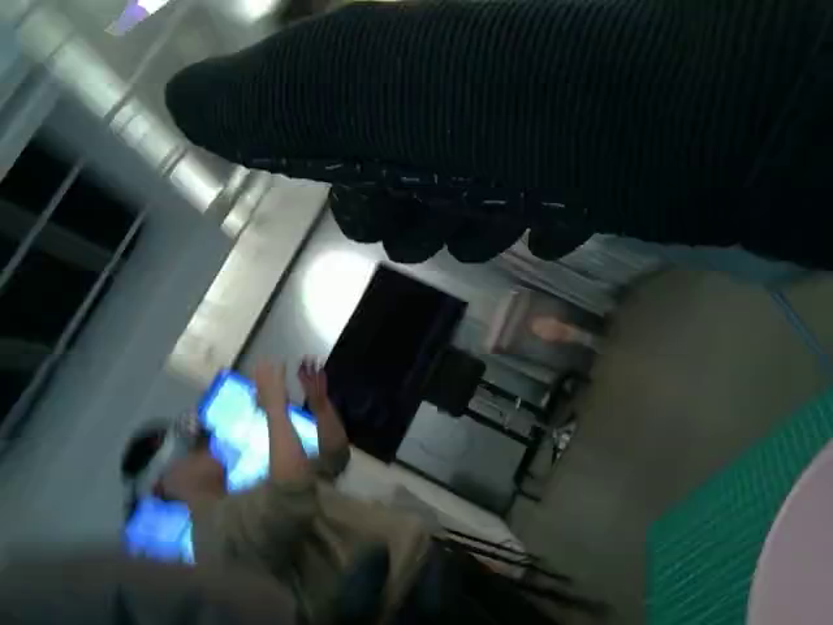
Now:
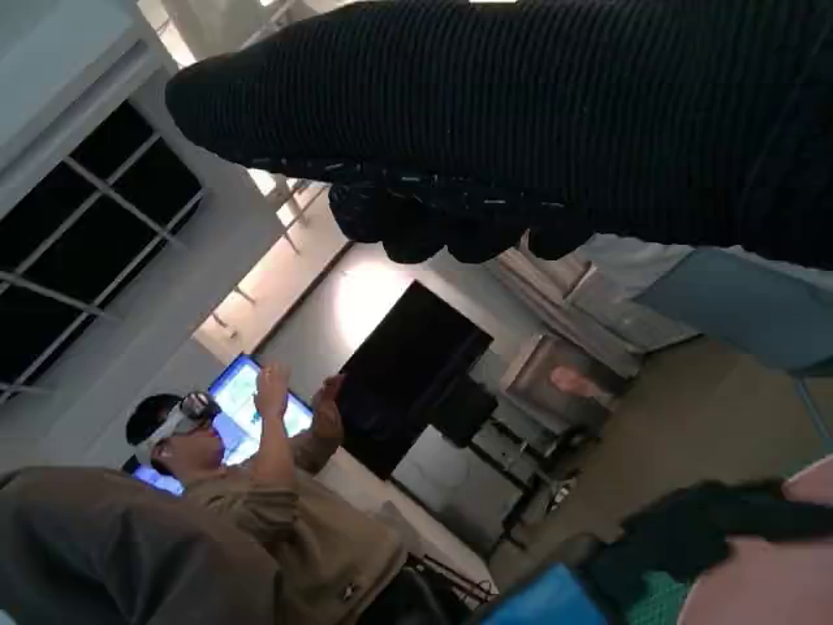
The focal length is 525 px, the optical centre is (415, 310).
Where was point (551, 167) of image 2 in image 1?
on the gripper
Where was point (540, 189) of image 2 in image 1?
on the gripper
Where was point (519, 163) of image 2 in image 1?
on the gripper
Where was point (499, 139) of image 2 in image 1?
on the gripper
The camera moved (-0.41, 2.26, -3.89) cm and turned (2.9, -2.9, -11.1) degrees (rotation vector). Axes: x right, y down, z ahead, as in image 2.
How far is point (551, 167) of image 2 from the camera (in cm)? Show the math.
Same point in image 1: it moves with the camera, so can't triangulate
Depth by eye ≈ 6.5 cm
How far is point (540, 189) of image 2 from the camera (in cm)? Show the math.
Same point in image 1: it moves with the camera, so can't triangulate
Depth by eye ≈ 6.7 cm
